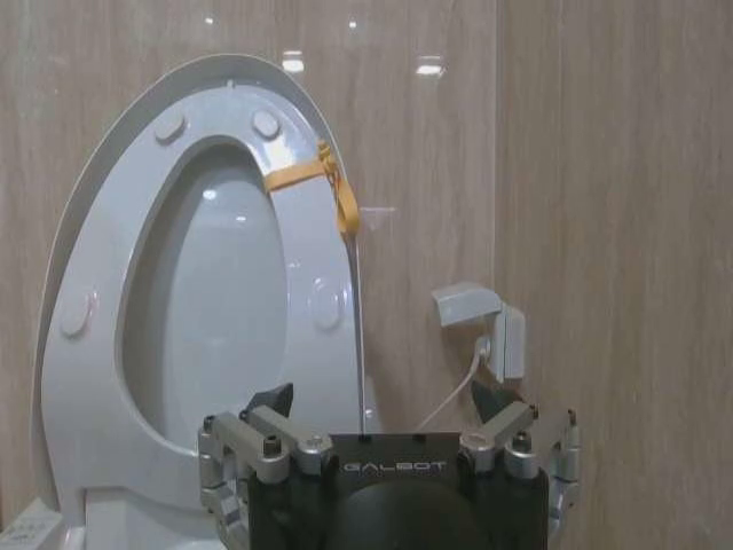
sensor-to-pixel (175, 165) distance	48 centimetres
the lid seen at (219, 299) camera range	50 centimetres
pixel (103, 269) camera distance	44 centimetres
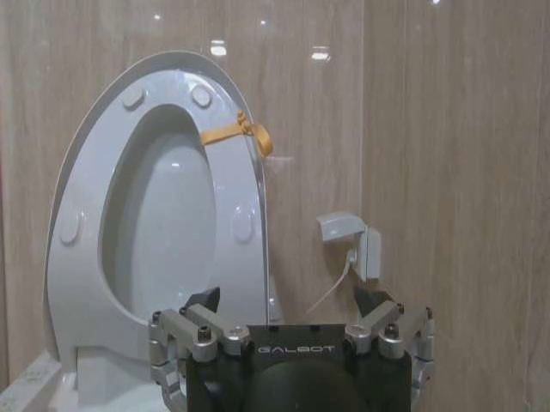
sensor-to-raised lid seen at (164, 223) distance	54 centimetres
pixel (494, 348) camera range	34 centimetres
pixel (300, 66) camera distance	82 centimetres
